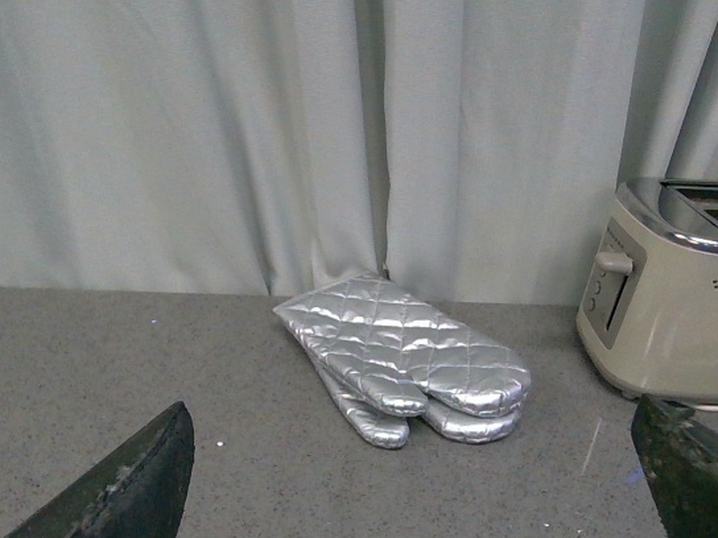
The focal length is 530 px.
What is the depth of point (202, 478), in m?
0.438
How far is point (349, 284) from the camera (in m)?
0.646
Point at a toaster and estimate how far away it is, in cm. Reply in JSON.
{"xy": [679, 315], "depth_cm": 46.8}
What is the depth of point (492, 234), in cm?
64.0
